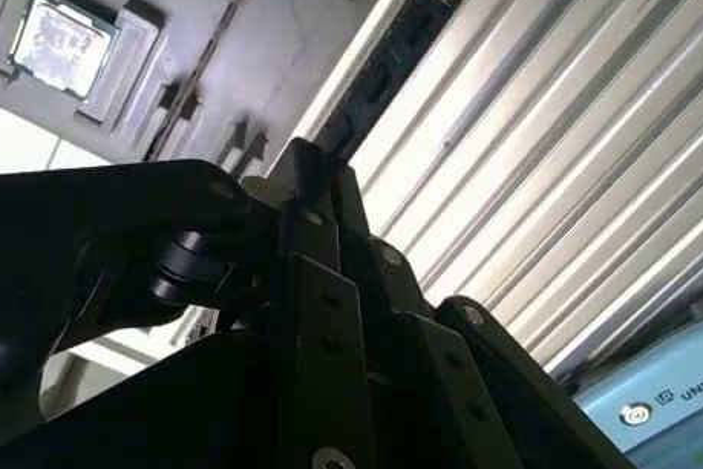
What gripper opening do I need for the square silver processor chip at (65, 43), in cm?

3.6

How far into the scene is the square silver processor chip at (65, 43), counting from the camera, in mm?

247

